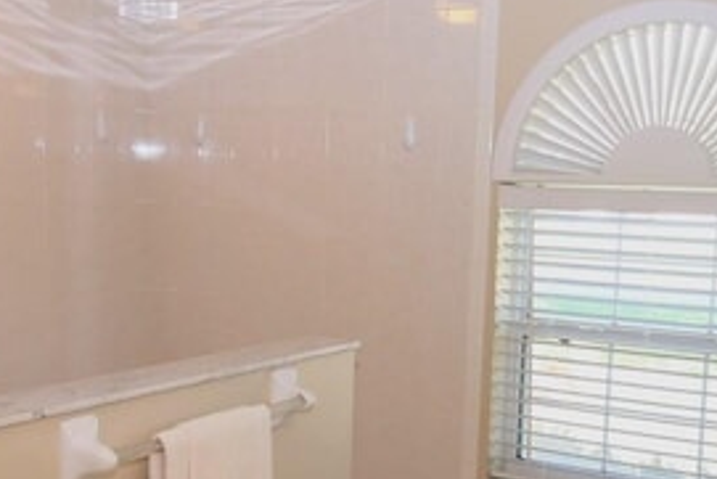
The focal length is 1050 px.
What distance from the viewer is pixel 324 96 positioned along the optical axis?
3430 millimetres

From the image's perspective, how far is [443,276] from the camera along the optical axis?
127 inches

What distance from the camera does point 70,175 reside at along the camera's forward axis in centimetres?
347

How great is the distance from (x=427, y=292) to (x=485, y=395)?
1.20 feet

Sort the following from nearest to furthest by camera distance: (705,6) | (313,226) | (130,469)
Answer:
(130,469) < (705,6) < (313,226)

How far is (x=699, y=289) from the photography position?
285cm

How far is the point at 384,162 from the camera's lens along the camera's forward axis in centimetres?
331

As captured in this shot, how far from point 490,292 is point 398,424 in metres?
0.53

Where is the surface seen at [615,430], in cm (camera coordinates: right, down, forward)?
(75, 55, 299)

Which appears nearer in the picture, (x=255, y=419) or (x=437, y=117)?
(x=255, y=419)

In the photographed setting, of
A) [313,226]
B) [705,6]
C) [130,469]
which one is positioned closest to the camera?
[130,469]

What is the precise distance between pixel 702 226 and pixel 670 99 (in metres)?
0.35

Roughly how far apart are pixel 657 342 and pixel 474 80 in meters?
0.94

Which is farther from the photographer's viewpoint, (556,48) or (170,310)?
(170,310)

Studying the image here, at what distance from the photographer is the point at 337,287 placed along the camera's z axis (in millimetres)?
3396

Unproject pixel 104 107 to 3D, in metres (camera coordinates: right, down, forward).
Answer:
(-0.85, -0.44, 3.61)

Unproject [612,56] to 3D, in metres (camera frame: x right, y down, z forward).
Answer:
(0.71, -0.50, 2.96)

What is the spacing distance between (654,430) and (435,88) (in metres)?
1.20

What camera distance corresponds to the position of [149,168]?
375 cm

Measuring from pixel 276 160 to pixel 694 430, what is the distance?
159 centimetres

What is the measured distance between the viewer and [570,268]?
10.0ft

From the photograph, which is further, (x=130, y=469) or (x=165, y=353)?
(x=165, y=353)

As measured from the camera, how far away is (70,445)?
1.71 meters
